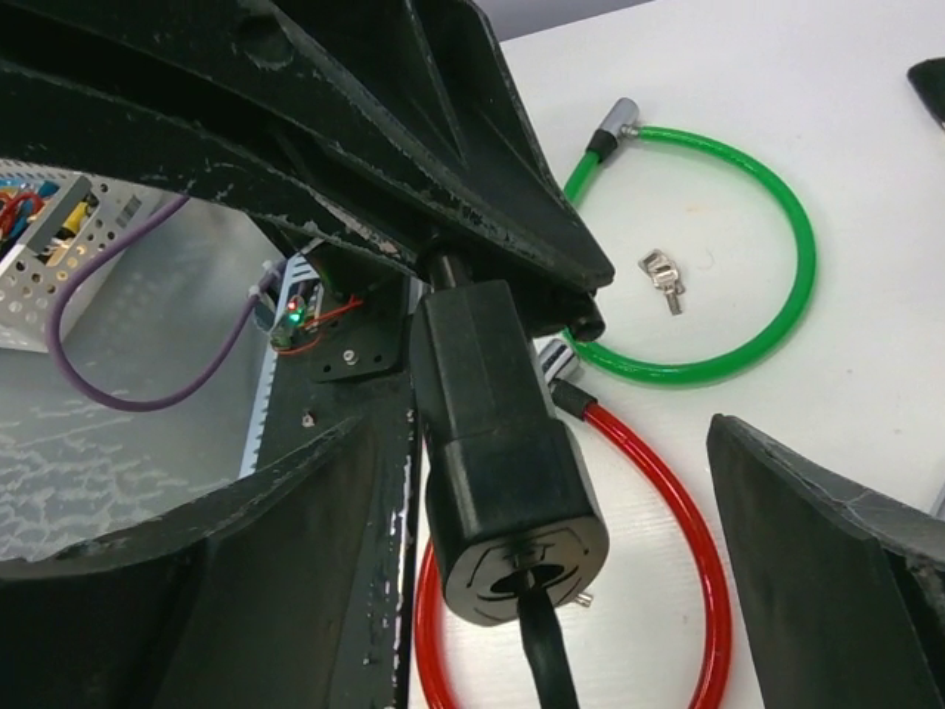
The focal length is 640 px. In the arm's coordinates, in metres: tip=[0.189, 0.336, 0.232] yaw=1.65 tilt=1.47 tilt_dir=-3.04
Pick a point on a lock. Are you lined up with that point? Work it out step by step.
Lock: pixel (502, 443)
Where the gripper would land if it went straight down: (542, 428)
Offset right in the image: about 0.005 m, after correcting for the viewing angle (in raw pixels, the point is left of the landing spot)
Offset up in the image: about -0.026 m
Image right, in the arm's axes = (cos(yaw), sin(yaw)) = (cos(1.65), sin(1.65)) = (-0.079, 0.997)
Image up, in the arm's axes = (-sin(yaw), cos(yaw)) = (-0.997, -0.079)
Move = offset right * image right + offset up * image up = 0.005 * (-0.079, 0.997) + (-0.026) * (-0.997, -0.079) = (0.026, 0.007) m
Target = tip + move = (0.189, 0.336) + (0.026, 0.007) = (0.215, 0.343) m
Length of the move = sqrt(0.026^2 + 0.007^2) = 0.027 m
Lined up (within 0.02 m)? 0.027 >= 0.02, so no
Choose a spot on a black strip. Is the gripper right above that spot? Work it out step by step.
Black strip: pixel (547, 650)
Where the gripper would land if it went straight down: (542, 428)
Offset right in the image: about 0.007 m
Offset up in the image: about -0.052 m
Image right, in the arm's axes = (cos(yaw), sin(yaw)) = (cos(1.65), sin(1.65)) = (-0.079, 0.997)
Image up, in the arm's axes = (-sin(yaw), cos(yaw)) = (-0.997, -0.079)
Move = offset right * image right + offset up * image up = 0.007 * (-0.079, 0.997) + (-0.052) * (-0.997, -0.079) = (0.051, 0.011) m
Target = tip + move = (0.189, 0.336) + (0.051, 0.011) = (0.240, 0.347) m
Length of the move = sqrt(0.051^2 + 0.011^2) = 0.052 m
Lined up (within 0.02 m)? 0.052 >= 0.02, so no
